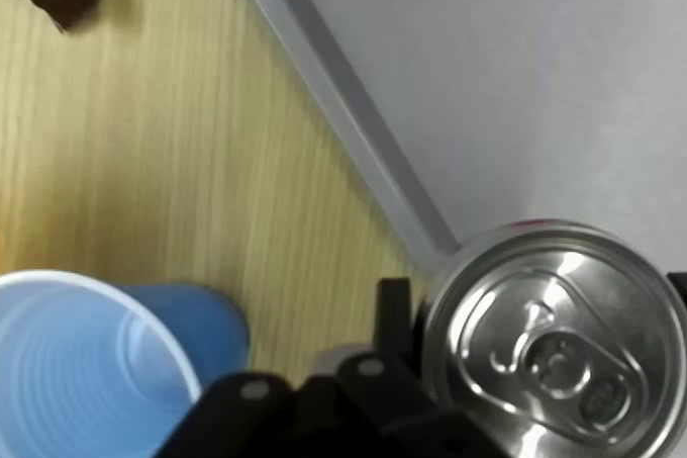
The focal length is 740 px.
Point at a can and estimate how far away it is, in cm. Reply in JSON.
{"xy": [557, 353], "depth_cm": 15.3}
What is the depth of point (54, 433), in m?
0.27
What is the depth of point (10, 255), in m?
0.33
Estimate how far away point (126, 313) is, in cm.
31.9
